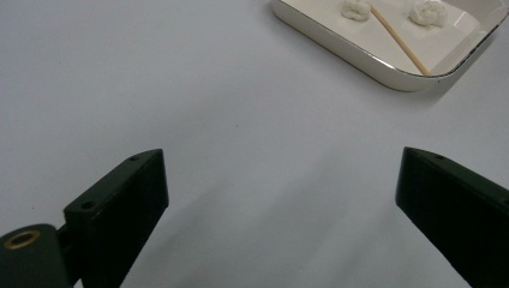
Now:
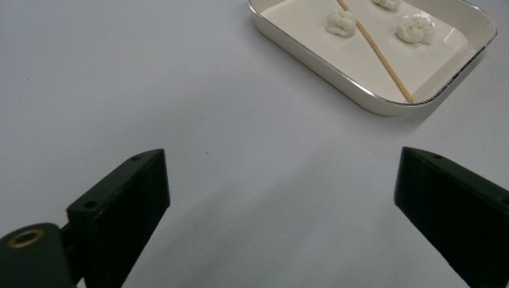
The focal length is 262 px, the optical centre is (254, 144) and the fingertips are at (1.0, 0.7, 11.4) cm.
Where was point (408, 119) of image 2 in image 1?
[426, 95]
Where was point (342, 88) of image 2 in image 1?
[362, 66]
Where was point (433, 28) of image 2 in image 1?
[446, 10]
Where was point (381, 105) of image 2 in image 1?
[402, 78]
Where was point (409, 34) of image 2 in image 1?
[423, 16]
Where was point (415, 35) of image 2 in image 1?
[429, 17]
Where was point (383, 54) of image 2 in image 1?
[398, 35]
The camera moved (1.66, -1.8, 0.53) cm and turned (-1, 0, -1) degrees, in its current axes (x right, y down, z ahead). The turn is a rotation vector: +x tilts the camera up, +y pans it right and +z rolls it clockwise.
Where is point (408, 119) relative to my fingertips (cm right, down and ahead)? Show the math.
In image 1: (426, 95)
Lens distortion: small
Without the rotation = (426, 95) rotated by (1, 0, 1) degrees = (427, 93)
Shift in y = 93 − 119 = -26 px
Pixels from centre = 93 − 144 = -51 px
Depth = (focal length × move down − pixels from centre × move ahead) / shift = (262 × (-1.8) − (-51) × 0.53) / (-26) = (-471.6 − (-27.03)) / (-26) = -444.57 / (-26) = 17.1 cm
Right of the camera ≈ 10.2 cm
Down from the camera ≈ -1.6 cm
From the fingertips = (right, down, depth) − fingertips = (10.2, -1.6, 17.1) − (1.0, 0.7, 11.4) = (9.2, -2.3, 5.7) cm
Would the fingertips close on that exact spot? no
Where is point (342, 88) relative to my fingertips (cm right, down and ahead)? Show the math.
In image 1: (362, 66)
Lens distortion: small
Without the rotation = (362, 66) rotated by (1, 0, 1) degrees = (364, 63)
Shift in y = 63 − 88 = -25 px
Pixels from centre = 63 − 144 = -81 px
Depth = (focal length × move down − pixels from centre × move ahead) / shift = (262 × (-1.8) − (-81) × 0.53) / (-25) = (-471.6 − (-42.93)) / (-25) = -428.67 / (-25) = 17.1 cm
Right of the camera = (x − centre x) × depth / focal length = (342 − 254) × 17.1 / 262 = 5.7 cm
Down from the camera = (y − centre y) × depth / focal length = (88 − 144) × 17.1 / 262 = -3.7 cm
From the fingertips = (right, down, depth) − fingertips = (5.7, -3.7, 17.1) − (1.0, 0.7, 11.4) = (4.7, -4.4, 5.7) cm
Would the fingertips close on that exact spot? no
